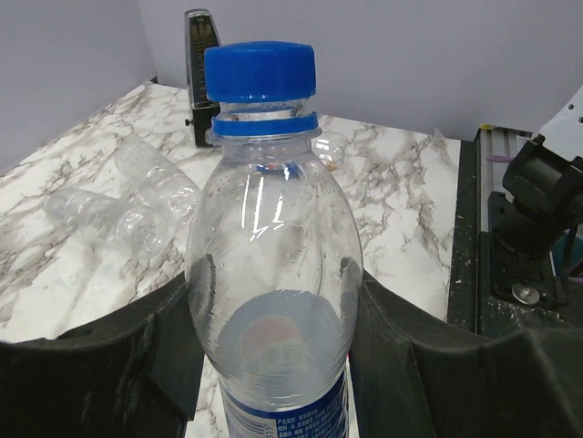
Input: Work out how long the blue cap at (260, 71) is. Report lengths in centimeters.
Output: Around 2.8 centimeters.
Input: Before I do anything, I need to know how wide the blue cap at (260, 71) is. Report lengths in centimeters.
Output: Around 1.5 centimeters.
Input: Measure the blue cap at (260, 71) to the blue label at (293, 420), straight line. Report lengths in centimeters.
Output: Around 9.9 centimeters.
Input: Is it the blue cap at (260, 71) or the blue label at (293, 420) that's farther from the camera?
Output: The blue label.
